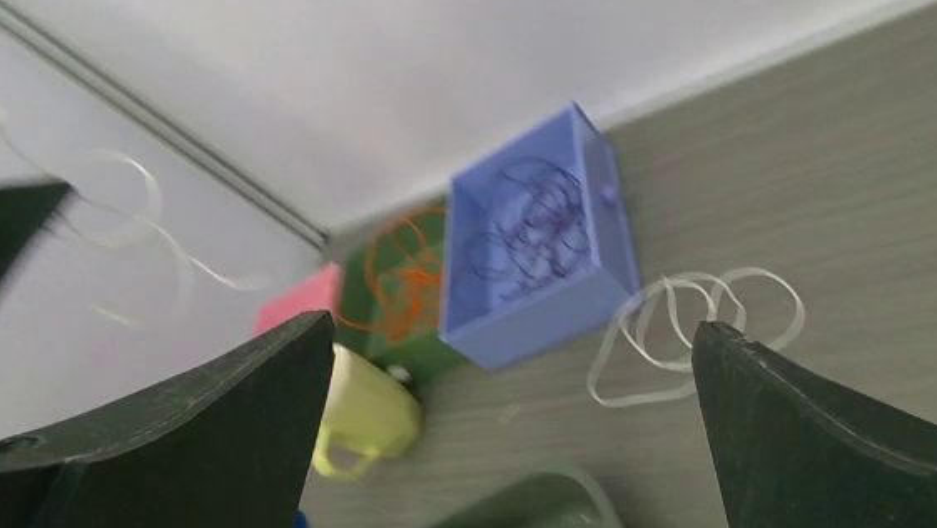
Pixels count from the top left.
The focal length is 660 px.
Looking at this photo, what's the depth of the dark tray at (555, 518)? -> 48.3 centimetres
Sideways move to line up with the dark tray at (555, 518), please. -> 2.7 centimetres right
